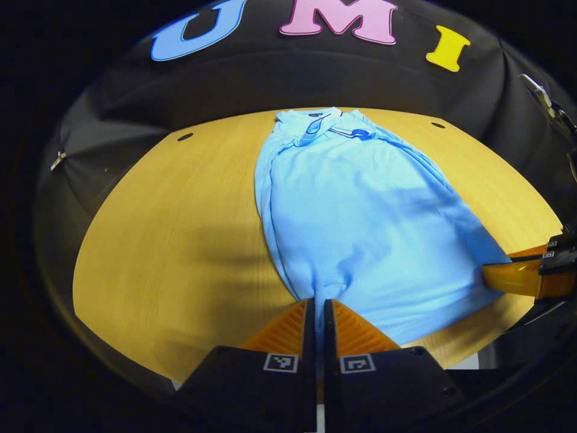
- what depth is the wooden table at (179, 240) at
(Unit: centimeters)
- Approximately 22.2 centimeters.
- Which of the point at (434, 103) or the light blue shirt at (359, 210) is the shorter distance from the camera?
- That's the light blue shirt at (359, 210).
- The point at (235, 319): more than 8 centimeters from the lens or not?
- yes
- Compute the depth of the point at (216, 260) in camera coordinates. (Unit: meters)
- Approximately 0.198 meters.
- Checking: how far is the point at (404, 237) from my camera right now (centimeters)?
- 17.8 centimeters, roughly.
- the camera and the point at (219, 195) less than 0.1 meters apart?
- no
